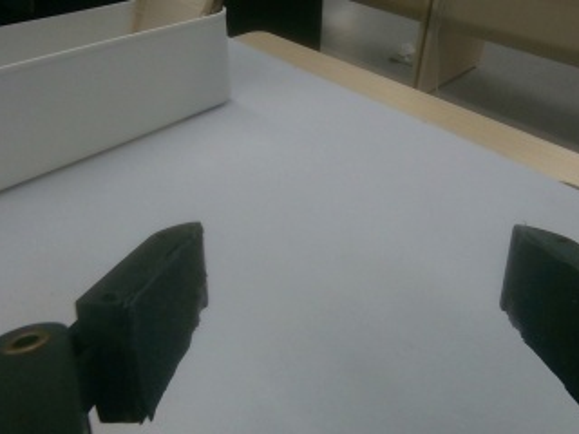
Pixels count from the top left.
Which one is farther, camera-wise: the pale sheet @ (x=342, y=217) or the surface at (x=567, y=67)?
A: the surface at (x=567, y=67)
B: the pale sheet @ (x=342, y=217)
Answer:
A
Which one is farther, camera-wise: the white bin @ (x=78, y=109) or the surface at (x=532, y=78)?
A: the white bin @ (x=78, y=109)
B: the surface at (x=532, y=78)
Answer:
B
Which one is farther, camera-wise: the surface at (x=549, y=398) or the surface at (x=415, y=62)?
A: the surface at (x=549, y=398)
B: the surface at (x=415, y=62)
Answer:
B
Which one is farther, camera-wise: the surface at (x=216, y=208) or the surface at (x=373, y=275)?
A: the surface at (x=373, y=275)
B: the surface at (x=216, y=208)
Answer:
B
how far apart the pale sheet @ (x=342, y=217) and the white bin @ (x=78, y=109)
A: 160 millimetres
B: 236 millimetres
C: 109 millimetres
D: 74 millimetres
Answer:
B
